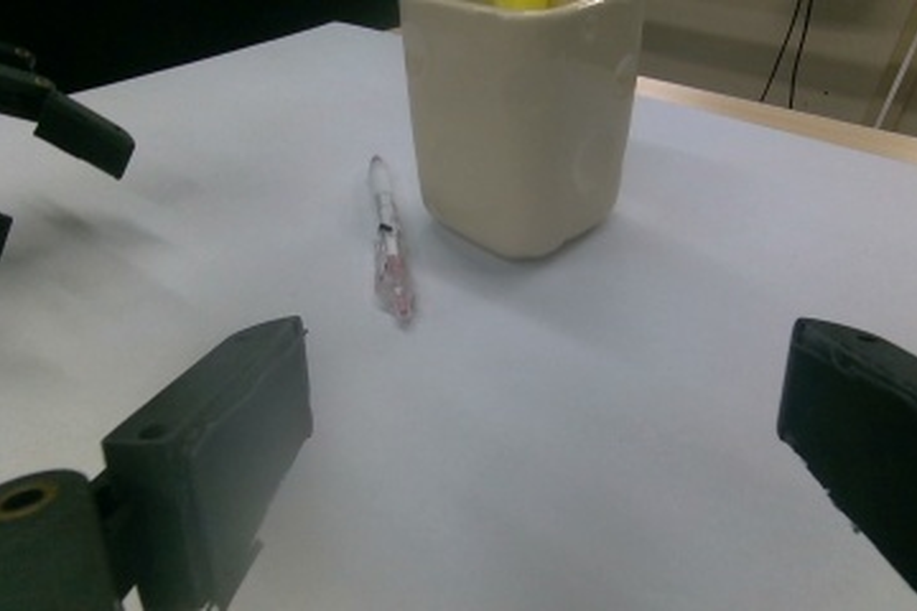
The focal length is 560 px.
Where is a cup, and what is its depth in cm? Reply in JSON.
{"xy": [523, 120], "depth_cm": 20.6}
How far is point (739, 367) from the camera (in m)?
0.206
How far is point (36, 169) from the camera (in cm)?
34.4
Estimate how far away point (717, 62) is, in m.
1.341
